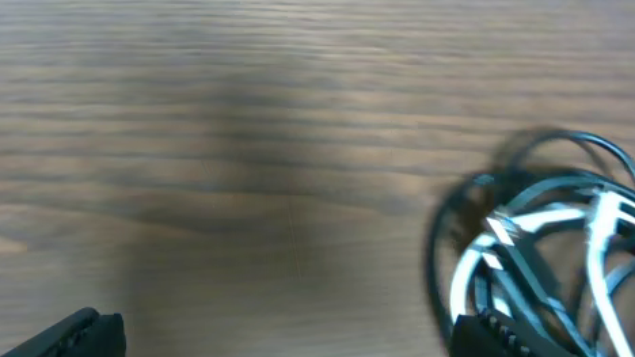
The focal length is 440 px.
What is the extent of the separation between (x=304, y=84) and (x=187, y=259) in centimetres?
10.9

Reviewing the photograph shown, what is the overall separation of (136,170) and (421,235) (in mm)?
140

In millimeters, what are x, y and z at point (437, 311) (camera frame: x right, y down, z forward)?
(54, 61, 204)

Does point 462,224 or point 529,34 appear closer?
point 462,224

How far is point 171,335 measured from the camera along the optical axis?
18.1 cm

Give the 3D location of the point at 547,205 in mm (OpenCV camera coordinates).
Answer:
(102, 12, 202)

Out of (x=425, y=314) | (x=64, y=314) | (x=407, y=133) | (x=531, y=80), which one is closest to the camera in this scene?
(x=64, y=314)

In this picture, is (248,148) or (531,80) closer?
(248,148)

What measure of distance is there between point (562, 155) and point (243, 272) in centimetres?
18.3

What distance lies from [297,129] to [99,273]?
4.51 inches

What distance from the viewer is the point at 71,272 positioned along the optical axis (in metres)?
0.183

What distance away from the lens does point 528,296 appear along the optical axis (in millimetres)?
177

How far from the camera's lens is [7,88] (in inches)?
8.17

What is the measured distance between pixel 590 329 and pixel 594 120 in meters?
0.124

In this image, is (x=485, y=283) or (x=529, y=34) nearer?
(x=485, y=283)

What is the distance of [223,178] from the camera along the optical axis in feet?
0.688

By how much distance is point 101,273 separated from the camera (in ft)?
0.606

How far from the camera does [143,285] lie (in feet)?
0.610

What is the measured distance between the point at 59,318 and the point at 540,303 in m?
0.195

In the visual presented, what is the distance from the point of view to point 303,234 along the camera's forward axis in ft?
0.678

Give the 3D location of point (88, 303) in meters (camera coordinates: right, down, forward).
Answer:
(-0.097, 0.053, 0.179)

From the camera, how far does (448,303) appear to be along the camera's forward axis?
20.7cm

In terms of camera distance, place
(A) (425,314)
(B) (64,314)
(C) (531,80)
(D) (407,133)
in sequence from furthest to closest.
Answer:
(C) (531,80), (D) (407,133), (A) (425,314), (B) (64,314)
